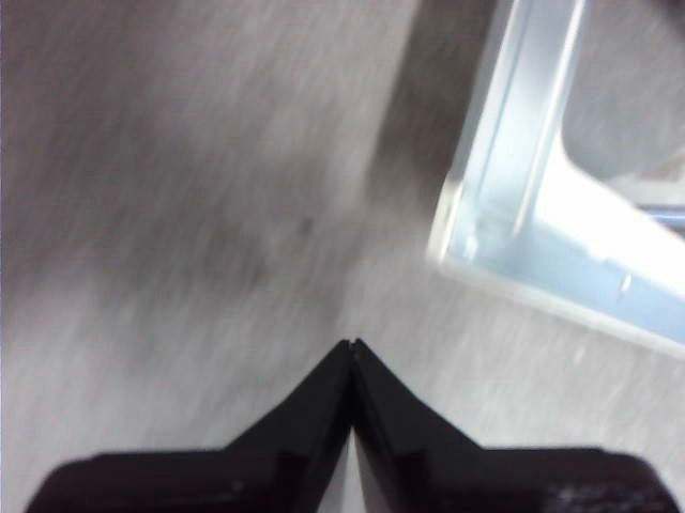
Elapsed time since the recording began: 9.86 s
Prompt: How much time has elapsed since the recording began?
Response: 9.86 seconds have elapsed since the recording began.

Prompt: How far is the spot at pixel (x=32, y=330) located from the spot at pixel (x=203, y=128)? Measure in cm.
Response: 6.7 centimetres

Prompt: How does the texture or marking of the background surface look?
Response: Mottled, with blurry pale streaks

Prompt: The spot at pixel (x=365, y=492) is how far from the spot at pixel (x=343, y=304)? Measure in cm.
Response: 6.9 centimetres

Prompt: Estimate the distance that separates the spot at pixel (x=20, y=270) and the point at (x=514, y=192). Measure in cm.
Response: 13.3 centimetres

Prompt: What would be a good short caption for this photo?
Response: Black gripper near a pale metallic frame

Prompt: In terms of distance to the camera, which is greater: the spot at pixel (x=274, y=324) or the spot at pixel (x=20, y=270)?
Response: The spot at pixel (x=274, y=324)

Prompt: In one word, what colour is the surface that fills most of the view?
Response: Grey

